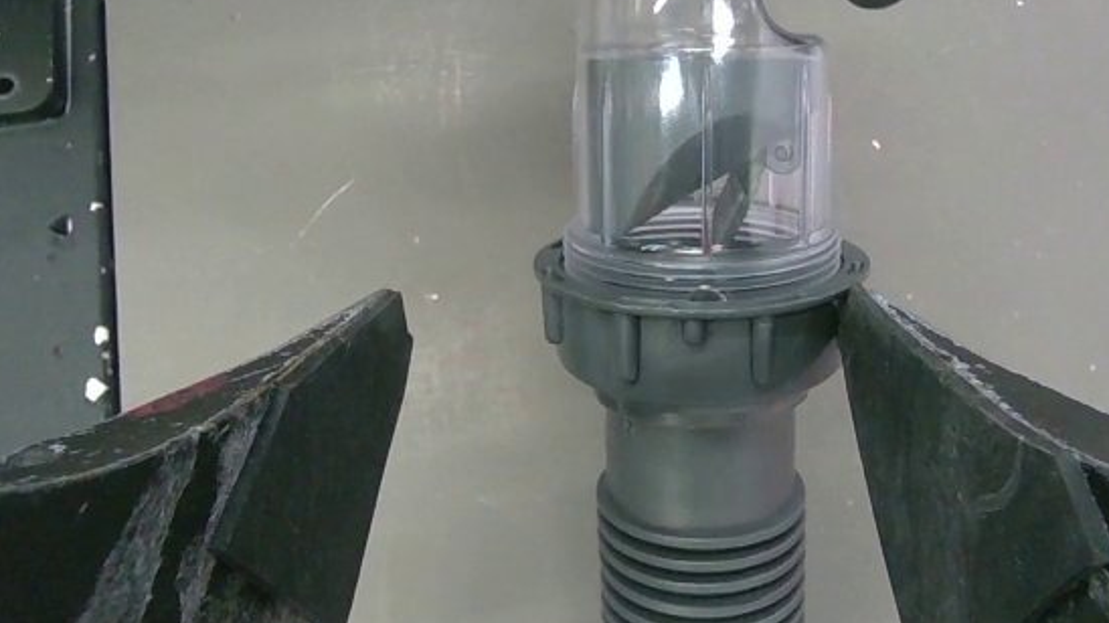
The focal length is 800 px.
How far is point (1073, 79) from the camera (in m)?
0.355
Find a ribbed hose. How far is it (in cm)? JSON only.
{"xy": [701, 607], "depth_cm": 14.3}
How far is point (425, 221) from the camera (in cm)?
28.8
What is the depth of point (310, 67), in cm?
29.7
